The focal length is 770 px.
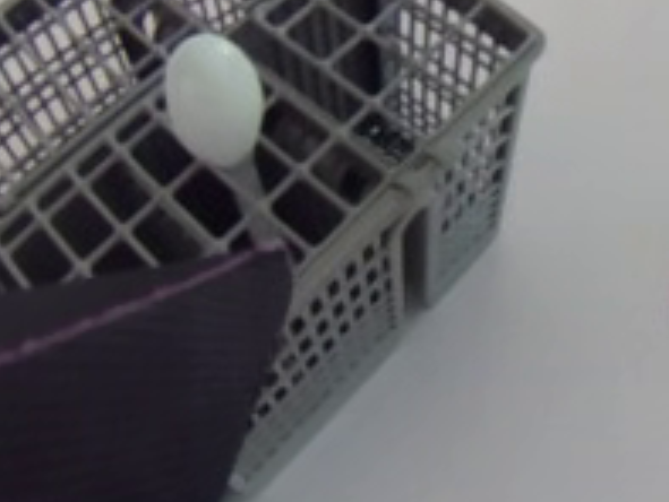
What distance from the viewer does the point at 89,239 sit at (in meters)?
0.195

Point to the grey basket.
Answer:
[392, 225]

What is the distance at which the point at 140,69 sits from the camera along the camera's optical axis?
215 mm

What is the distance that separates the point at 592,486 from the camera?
26.5 cm

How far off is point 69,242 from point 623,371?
0.672ft

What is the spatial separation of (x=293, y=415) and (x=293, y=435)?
0.017m

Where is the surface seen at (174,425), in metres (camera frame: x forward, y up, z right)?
(0.083, -0.020, -0.018)

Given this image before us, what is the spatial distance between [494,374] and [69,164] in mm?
173

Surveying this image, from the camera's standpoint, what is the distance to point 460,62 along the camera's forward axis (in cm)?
21.0

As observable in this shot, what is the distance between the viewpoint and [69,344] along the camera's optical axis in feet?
0.210

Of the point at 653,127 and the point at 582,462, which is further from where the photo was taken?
the point at 653,127

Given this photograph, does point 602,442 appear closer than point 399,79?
No

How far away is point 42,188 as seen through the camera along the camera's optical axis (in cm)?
19.9

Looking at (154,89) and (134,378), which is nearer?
(134,378)

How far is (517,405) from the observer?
0.282 metres

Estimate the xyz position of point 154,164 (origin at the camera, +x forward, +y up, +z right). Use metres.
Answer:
(0.205, 0.022, -0.049)

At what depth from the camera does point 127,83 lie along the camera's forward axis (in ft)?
0.698

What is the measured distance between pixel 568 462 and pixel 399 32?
0.167 m
